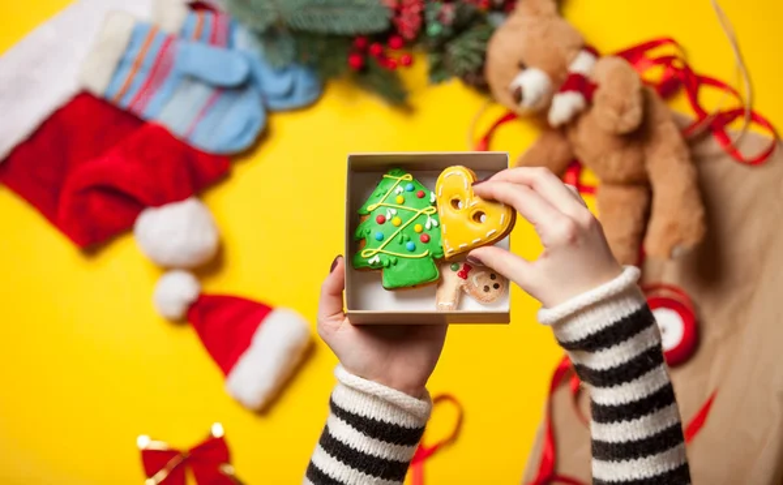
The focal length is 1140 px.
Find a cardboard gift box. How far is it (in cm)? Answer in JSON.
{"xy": [422, 296], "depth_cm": 97.6}
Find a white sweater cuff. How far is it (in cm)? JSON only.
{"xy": [595, 307], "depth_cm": 89.0}
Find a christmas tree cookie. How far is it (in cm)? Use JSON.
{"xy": [399, 232], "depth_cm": 96.2}
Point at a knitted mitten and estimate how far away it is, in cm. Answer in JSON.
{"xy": [176, 85], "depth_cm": 141.9}
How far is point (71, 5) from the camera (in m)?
1.437
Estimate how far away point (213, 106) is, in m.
1.416
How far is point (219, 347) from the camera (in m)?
1.366
